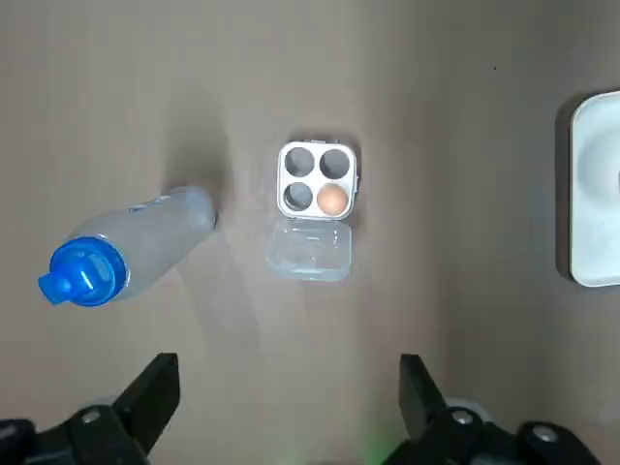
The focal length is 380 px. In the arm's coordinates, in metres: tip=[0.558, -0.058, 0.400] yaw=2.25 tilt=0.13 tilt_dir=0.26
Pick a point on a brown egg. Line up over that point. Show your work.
Brown egg: pixel (332, 199)
Where the gripper would land: (323, 210)
Error right in the image ≈ 0.012 m
Error up in the image ≈ 0.016 m
Image right, in the arm's axes = (cos(yaw), sin(yaw)) = (cos(2.25), sin(2.25)) = (-0.628, 0.778)
Image up, in the arm's axes = (-sin(yaw), cos(yaw)) = (-0.778, -0.628)
Move = error right × image right + error up × image up = 0.012 × (-0.628, 0.778) + 0.016 × (-0.778, -0.628) = (-0.020, -0.001) m
New position = tip + move = (0.558, -0.058) + (-0.020, -0.001) = (0.538, -0.059) m
Distance to move = √((-0.020)² + (-0.001)²) = 0.02002 m
Lined up to begin with (within 0.02 m)? 0.02002 ≥ 0.02, so no
